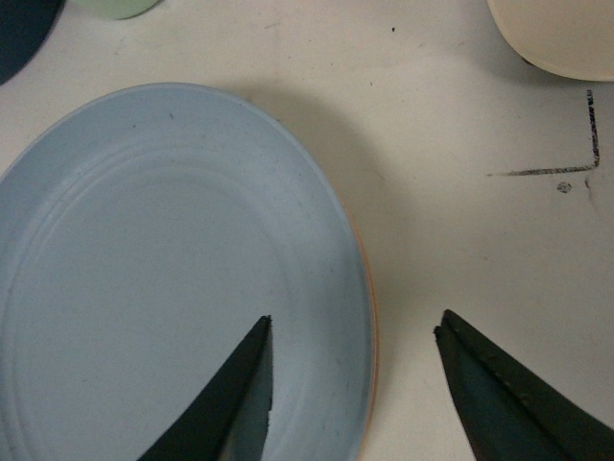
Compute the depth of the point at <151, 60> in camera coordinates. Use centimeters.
25.0 cm

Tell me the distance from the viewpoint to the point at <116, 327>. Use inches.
8.1 in

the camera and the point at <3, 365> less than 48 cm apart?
yes

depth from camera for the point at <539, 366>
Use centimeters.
14.6 cm

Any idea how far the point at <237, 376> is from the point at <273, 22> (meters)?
0.212 m

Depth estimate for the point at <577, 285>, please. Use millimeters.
147 mm

